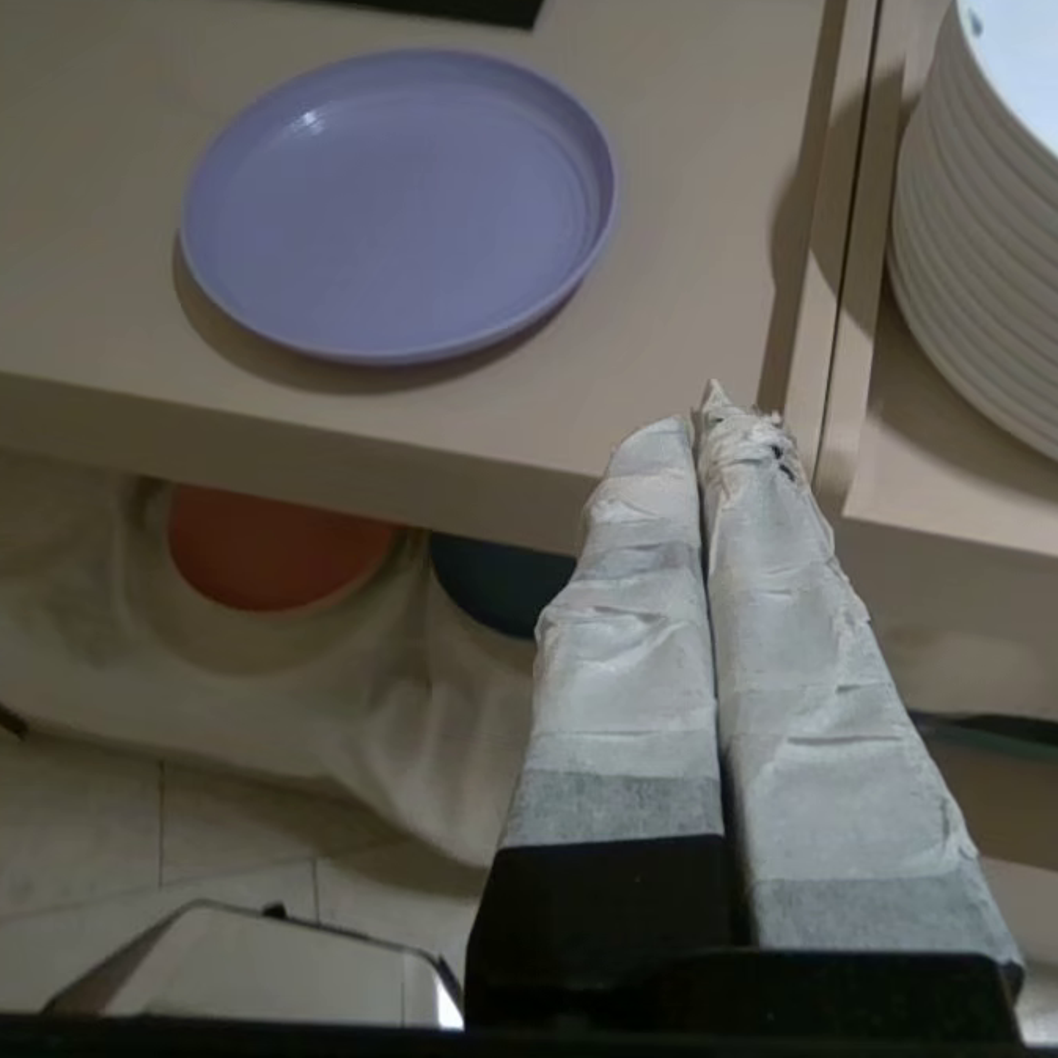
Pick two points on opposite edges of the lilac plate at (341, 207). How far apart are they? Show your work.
Physical size: about 19.0 cm
Opposite edges: (186, 207), (613, 207)
Apparent size = 613 - 186 = 427 px
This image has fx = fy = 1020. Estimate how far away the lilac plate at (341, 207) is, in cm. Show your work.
Distance from the camera = focal length * physical size / apparent size = 1020 * 19.0 / 427 = 45.4 cm
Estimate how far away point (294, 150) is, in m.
0.485
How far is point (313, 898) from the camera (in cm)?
116.7
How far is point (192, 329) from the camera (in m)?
0.440
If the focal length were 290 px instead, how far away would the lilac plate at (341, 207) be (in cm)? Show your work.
Distance from the camera = focal length * physical size / apparent size = 290 * 19.0 / 427 = 12.9 cm
